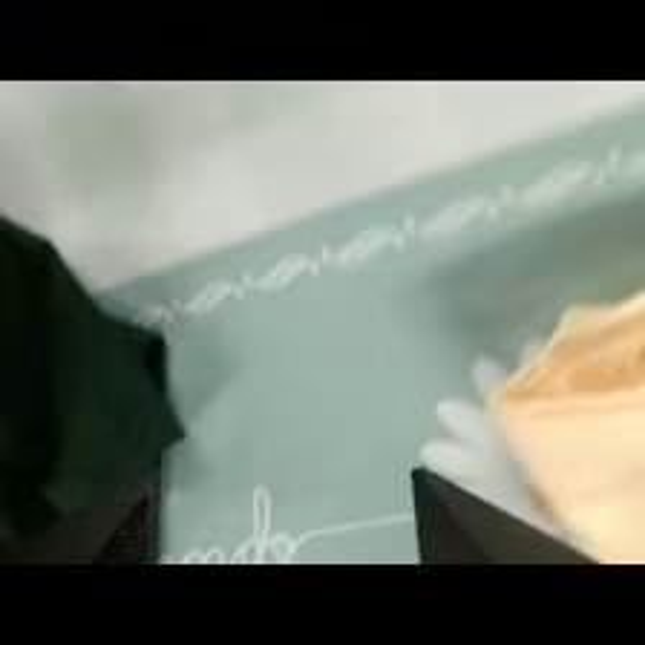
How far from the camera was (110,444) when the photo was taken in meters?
0.32

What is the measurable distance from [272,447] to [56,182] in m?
0.15

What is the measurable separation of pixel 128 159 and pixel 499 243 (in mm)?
158

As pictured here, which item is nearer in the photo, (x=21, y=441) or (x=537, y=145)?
(x=537, y=145)

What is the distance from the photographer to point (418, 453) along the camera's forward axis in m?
0.28

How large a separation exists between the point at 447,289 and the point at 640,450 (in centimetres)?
9.0

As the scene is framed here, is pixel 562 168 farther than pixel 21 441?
No

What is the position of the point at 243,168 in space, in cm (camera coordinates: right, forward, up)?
(-1.5, 27.0, 7.8)

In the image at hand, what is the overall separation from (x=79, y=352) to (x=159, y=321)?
0.04 meters

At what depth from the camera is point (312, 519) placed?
0.30 meters

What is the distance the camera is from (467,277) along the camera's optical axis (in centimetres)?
25.2

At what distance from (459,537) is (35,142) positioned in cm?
24.9

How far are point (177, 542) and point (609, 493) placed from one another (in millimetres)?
207

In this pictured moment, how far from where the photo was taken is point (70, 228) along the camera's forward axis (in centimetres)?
30.3

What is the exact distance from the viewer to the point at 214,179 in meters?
0.28

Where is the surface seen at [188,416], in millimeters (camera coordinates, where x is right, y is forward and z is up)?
(-43, 311, -27)

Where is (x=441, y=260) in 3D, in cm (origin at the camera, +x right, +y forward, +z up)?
(6.2, 25.4, 3.8)

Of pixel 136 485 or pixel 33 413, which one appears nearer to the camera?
pixel 136 485

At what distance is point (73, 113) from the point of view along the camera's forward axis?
28.7 centimetres

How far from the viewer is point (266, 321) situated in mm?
285

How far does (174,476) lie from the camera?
12.70 inches
